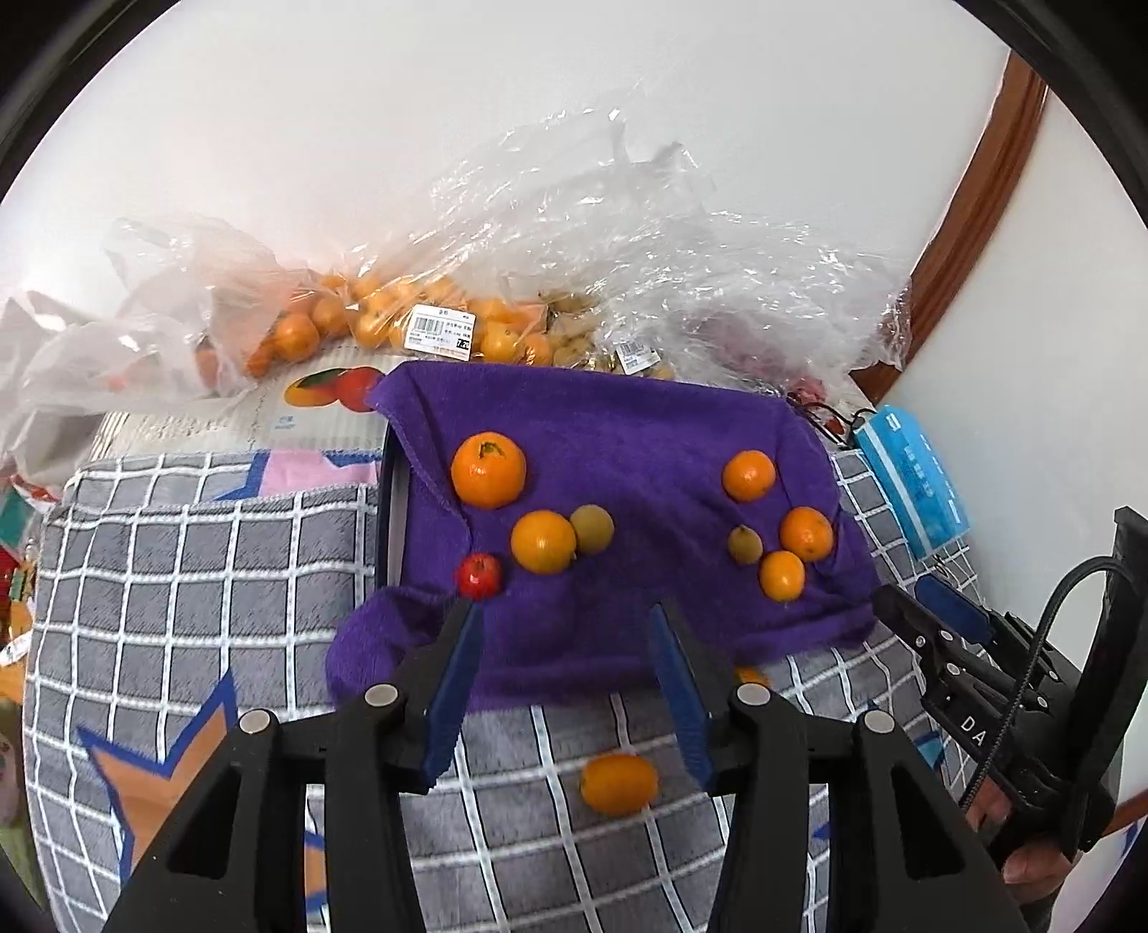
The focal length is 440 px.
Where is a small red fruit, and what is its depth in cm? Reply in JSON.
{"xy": [480, 571], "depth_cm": 21.5}
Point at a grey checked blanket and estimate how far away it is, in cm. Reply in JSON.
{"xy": [209, 562], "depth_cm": 19.1}
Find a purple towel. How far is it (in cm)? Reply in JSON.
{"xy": [643, 448], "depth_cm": 32.0}
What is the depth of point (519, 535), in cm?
22.9
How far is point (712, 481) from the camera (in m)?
0.313
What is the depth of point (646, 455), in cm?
31.7
